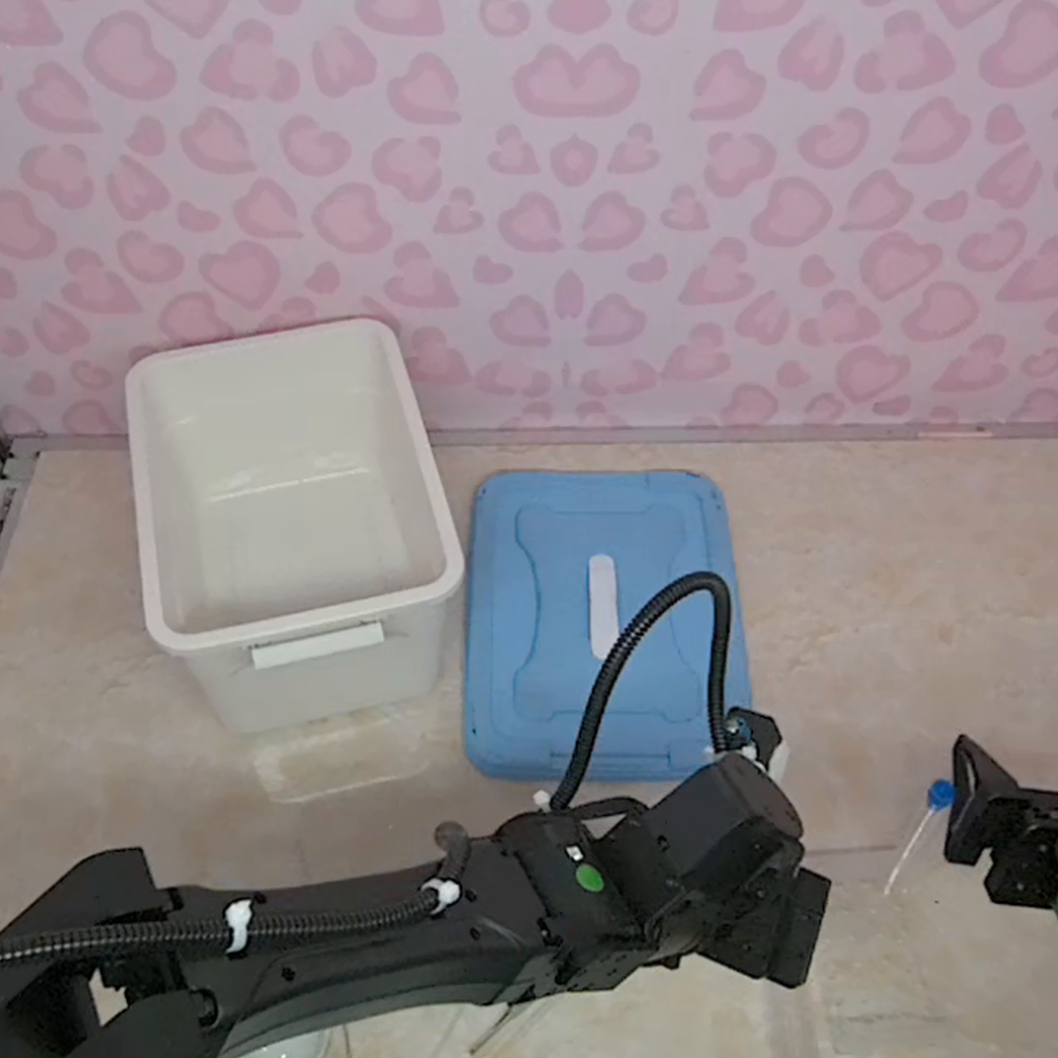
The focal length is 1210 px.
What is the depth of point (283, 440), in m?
1.151
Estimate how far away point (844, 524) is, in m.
1.171
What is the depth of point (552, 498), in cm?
116.6
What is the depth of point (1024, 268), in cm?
111.9
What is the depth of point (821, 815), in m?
0.975
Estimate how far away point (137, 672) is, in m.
1.063
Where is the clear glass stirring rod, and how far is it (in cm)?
(447, 1031), 86.3 cm
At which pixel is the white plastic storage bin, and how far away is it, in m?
(294, 534), 1.154 m
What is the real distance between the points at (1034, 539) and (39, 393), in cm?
98.3
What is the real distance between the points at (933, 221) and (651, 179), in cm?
25.9
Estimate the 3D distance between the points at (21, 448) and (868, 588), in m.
0.856
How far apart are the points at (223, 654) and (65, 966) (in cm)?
38.6
